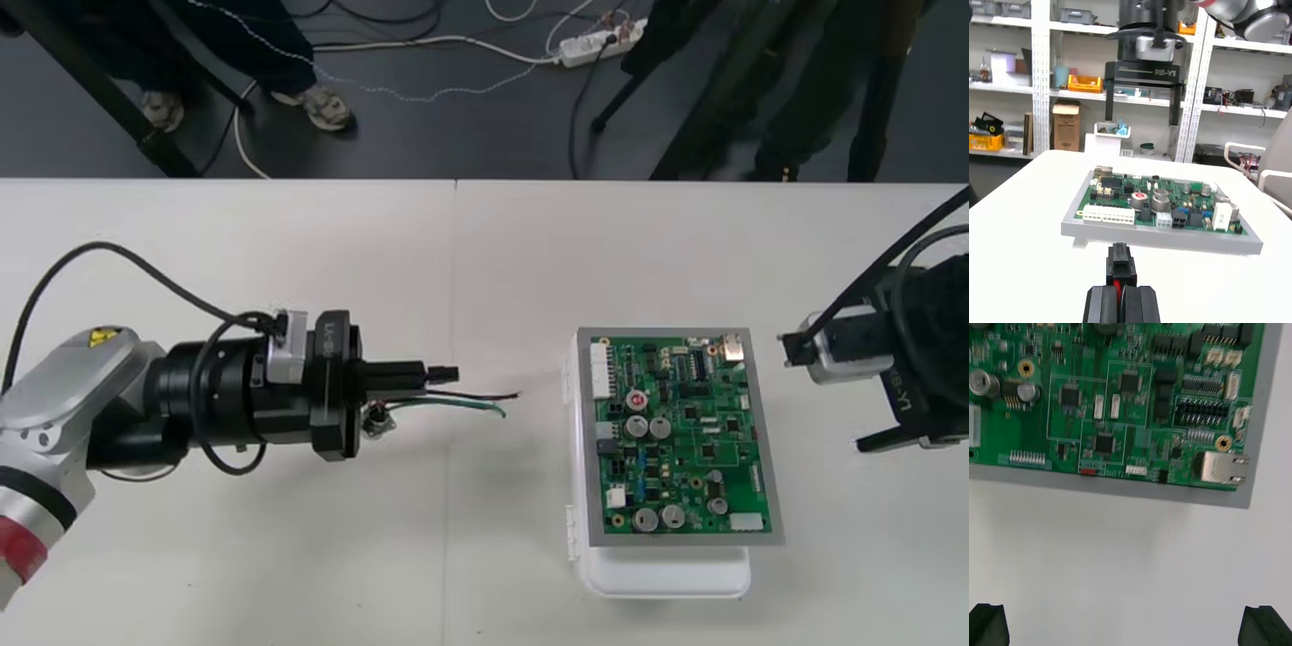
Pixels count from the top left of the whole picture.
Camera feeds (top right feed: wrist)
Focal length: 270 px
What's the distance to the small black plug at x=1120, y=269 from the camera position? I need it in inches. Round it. ~5 inches
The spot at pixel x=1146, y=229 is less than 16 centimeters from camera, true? No
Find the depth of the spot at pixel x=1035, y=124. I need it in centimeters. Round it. ~247 centimeters
